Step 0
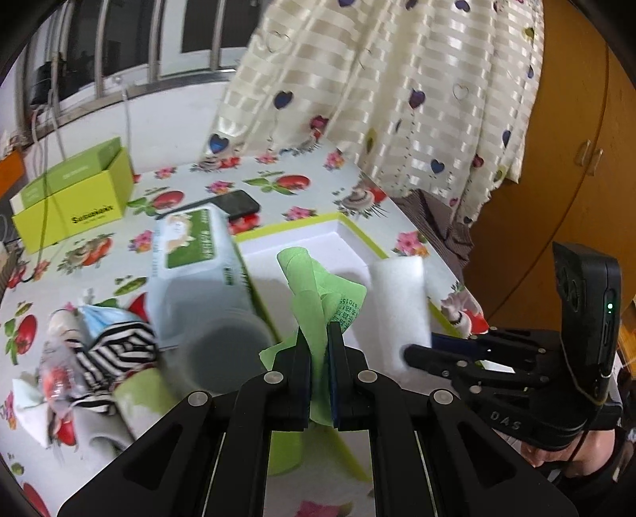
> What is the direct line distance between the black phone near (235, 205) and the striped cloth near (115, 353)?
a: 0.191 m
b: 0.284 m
b
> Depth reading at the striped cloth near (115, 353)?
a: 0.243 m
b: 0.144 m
b
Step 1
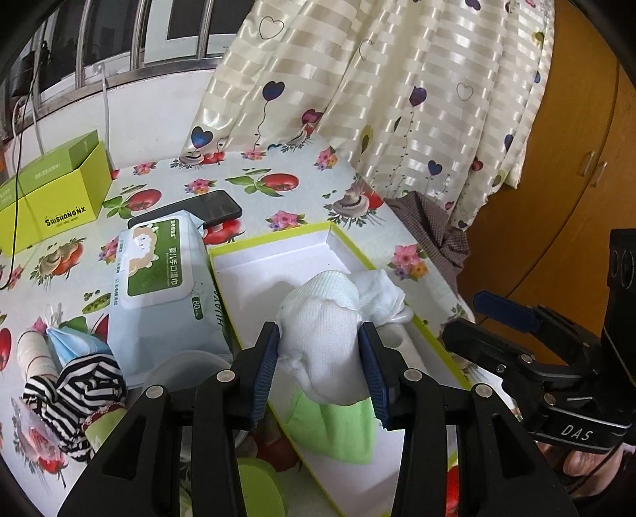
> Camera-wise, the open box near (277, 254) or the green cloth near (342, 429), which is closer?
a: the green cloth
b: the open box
a
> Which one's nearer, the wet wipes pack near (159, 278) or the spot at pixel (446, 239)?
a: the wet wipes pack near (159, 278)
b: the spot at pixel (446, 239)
a
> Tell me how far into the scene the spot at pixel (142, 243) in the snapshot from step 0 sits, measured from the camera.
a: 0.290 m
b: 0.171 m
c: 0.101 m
a
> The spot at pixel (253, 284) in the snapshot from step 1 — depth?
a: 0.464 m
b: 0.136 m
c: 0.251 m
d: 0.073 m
c
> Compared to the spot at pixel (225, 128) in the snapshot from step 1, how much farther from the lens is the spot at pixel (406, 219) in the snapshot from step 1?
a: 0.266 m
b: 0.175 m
b
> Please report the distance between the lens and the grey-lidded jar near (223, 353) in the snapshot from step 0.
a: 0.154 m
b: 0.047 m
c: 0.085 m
a
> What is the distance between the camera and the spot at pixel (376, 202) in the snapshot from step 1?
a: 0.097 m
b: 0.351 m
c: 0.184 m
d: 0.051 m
b
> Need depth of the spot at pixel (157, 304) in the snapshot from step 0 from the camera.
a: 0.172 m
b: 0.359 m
a
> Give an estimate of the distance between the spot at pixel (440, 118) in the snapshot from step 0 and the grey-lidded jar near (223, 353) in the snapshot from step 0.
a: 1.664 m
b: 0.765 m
b
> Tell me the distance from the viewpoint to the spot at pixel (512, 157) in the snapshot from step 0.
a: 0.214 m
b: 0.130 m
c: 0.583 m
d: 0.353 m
c
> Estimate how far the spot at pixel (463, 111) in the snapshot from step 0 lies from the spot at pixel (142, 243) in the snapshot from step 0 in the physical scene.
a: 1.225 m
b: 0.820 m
b
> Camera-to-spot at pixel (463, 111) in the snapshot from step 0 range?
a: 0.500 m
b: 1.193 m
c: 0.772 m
a
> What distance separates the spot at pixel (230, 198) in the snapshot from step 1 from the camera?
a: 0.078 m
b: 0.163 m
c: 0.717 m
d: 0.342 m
d
